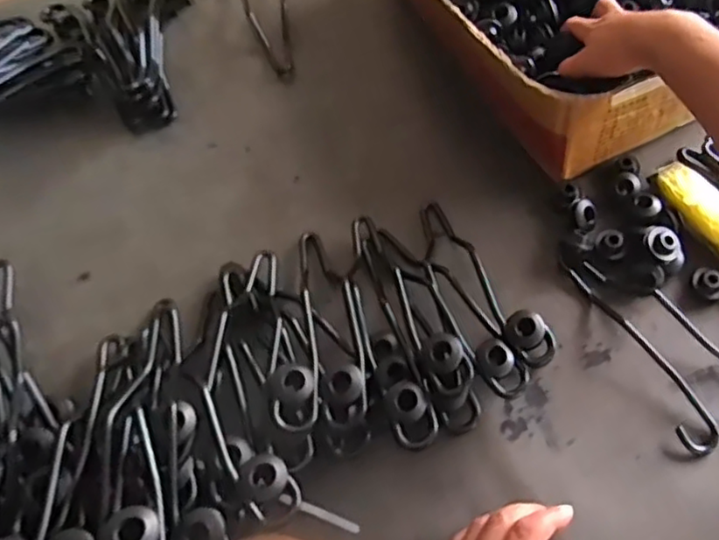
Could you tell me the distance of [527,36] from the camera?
2.055ft

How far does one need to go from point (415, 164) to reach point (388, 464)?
0.306 metres

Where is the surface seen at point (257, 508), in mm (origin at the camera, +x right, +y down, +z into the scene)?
(-62, 157, 479)

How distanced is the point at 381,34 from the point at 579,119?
321 mm

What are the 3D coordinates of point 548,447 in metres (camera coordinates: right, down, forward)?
(0.161, 0.147, 0.531)

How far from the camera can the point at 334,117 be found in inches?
28.68

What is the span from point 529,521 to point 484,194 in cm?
32.1

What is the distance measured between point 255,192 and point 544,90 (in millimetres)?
312

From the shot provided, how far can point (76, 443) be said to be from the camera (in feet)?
1.754

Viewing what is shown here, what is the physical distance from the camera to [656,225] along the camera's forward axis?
57.7 centimetres

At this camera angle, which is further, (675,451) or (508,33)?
(508,33)

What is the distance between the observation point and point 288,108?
73.7 centimetres

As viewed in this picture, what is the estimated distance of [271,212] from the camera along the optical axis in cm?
66.5

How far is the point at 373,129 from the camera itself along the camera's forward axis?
71.6 cm

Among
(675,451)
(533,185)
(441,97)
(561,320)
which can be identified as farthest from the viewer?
(441,97)

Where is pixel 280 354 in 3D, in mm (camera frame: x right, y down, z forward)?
(-58, 66, 557)

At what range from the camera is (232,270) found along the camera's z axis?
620 millimetres

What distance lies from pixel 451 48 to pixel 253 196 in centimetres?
30.0

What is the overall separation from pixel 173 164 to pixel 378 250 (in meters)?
0.250

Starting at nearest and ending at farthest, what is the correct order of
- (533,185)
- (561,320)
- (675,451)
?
(675,451), (561,320), (533,185)

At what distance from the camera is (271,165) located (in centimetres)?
69.9

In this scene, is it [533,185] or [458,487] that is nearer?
[458,487]
